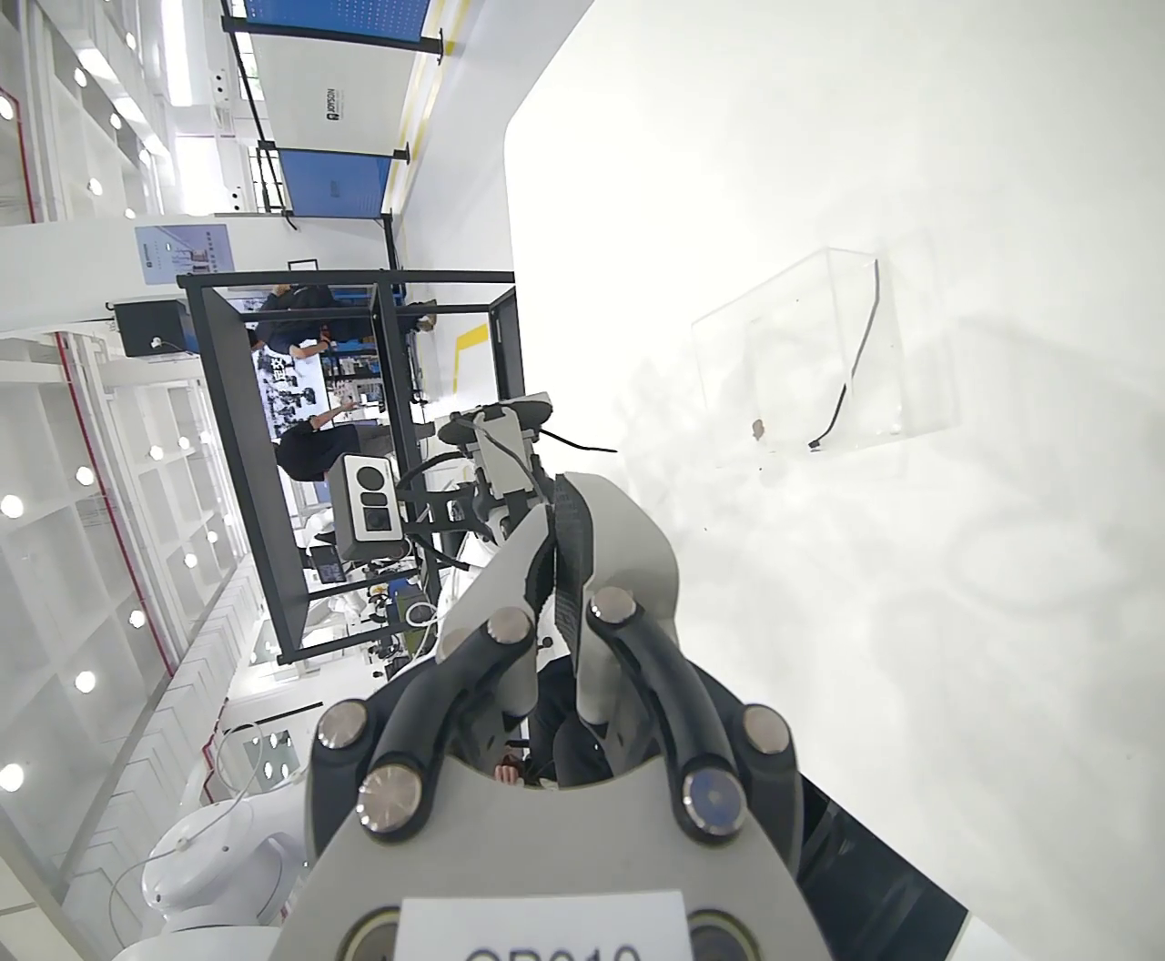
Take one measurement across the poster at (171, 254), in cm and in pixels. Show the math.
Real span ≈ 66.3 cm
Edge pixels: (140, 256), (230, 251)
Apparent span = √((230 − 140)² + (256 − 251)²) = 90 px
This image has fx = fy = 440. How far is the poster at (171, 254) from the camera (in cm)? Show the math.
Depth = focal length × real span / apparent span = 440 × 66.3 / 90 = 324.1 cm
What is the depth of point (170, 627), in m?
3.755
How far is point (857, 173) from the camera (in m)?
0.204
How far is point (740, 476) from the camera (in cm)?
31.6
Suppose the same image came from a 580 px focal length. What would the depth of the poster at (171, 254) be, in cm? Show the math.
Depth = focal length × real span / apparent span = 580 × 66.3 / 90 = 427.3 cm
